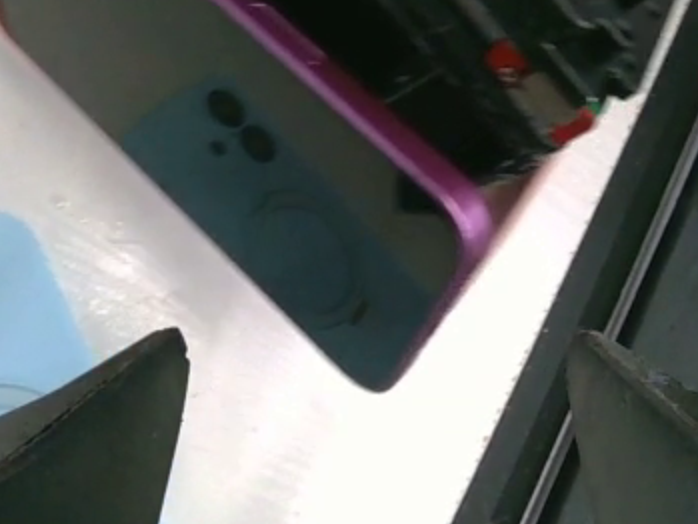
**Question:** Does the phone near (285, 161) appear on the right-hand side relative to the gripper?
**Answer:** No.

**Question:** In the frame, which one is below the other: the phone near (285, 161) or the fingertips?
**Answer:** The fingertips.

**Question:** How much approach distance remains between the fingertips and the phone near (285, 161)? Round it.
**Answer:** 3cm.

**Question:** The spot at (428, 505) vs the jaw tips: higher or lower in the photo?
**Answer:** Lower.

